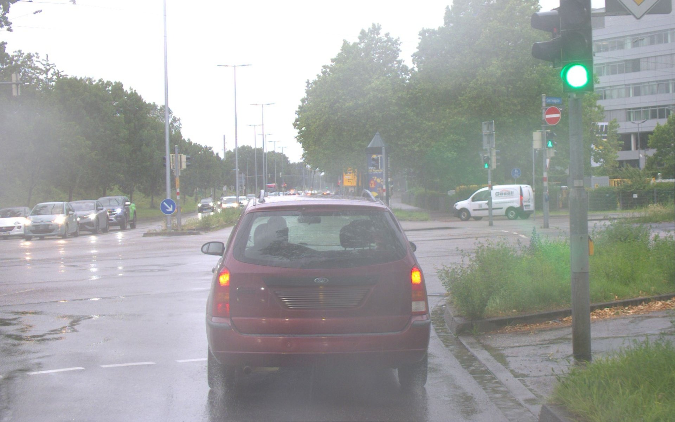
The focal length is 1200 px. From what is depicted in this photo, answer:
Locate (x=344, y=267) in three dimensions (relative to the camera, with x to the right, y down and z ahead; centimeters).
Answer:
(6, 41, 816)

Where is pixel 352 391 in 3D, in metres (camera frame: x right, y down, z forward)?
(0.11, 1.23, 8.08)

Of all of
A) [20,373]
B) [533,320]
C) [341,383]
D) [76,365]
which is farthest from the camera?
[533,320]

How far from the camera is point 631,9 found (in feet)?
33.6

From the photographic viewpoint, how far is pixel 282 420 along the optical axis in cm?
807

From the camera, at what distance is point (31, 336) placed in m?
12.9

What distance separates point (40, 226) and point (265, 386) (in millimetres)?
41570

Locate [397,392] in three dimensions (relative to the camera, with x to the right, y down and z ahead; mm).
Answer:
(427, 1278, 8330)

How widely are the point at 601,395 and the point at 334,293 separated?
6.36 ft

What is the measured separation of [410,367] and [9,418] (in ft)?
9.09

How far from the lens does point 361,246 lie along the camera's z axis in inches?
323

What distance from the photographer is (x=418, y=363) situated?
816cm

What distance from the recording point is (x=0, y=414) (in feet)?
27.4

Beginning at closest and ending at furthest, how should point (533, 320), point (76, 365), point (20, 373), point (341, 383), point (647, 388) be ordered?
point (647, 388) < point (341, 383) < point (20, 373) < point (76, 365) < point (533, 320)

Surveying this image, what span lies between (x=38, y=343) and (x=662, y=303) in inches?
270

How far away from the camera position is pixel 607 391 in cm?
721

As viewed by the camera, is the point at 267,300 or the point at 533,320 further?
the point at 533,320

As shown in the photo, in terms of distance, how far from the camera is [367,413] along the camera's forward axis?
26.6 ft

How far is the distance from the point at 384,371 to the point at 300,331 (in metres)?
0.63

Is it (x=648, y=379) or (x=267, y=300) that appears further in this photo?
(x=267, y=300)

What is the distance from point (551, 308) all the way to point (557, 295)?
0.21 metres

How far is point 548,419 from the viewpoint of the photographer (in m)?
7.66

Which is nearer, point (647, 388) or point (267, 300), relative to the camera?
point (647, 388)
